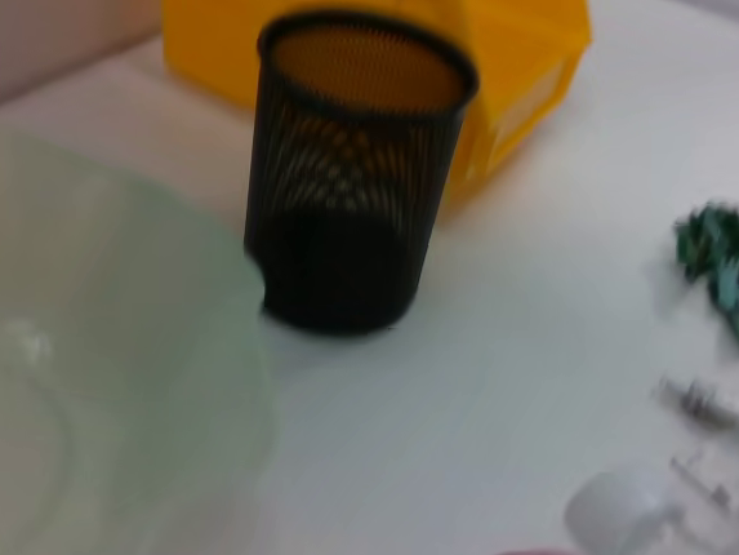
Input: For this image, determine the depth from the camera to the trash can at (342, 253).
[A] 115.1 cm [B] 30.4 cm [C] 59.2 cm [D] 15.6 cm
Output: [B]
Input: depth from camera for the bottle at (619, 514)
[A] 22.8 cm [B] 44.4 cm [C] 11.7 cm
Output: [A]
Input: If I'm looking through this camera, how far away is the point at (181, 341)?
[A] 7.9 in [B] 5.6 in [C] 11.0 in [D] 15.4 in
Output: [C]
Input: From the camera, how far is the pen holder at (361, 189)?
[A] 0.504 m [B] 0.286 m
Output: [B]
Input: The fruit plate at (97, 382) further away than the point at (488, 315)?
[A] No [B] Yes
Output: [A]
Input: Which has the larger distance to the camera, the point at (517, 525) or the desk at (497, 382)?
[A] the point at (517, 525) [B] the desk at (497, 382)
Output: [B]
